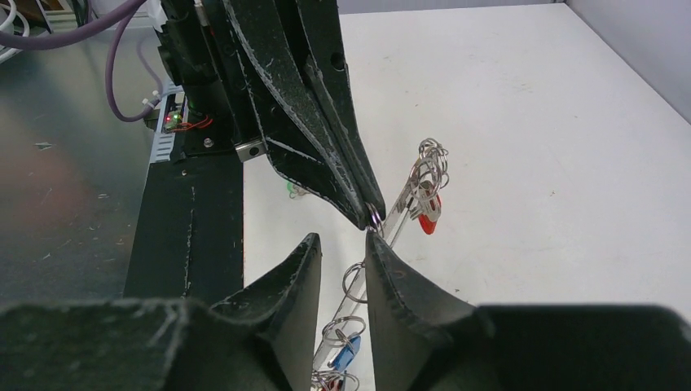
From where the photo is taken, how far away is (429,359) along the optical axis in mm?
49

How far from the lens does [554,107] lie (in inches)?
22.50

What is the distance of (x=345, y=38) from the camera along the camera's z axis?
26.34 inches

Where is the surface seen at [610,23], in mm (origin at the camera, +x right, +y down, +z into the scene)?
(530, -351, 697)

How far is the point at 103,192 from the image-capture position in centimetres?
45.0

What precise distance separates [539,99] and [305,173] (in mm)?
541

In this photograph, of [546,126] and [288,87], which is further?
[546,126]

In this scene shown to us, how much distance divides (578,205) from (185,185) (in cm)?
51.6

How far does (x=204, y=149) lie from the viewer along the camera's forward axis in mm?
491

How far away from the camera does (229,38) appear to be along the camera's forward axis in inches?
6.43

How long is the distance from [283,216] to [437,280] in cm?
19.7

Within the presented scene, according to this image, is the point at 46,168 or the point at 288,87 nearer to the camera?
the point at 288,87

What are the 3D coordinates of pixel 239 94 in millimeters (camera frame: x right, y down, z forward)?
(-57, -56, 188)

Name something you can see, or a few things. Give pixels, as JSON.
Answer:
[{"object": "red-tagged key", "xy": [430, 218]}, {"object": "blue-tagged key", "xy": [344, 355]}, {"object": "green tag", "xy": [292, 192]}, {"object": "keyring", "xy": [375, 218]}]

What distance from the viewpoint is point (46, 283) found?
0.380m

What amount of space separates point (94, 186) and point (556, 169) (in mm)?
629

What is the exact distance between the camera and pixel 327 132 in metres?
0.165

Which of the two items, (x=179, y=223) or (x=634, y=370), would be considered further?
(x=179, y=223)
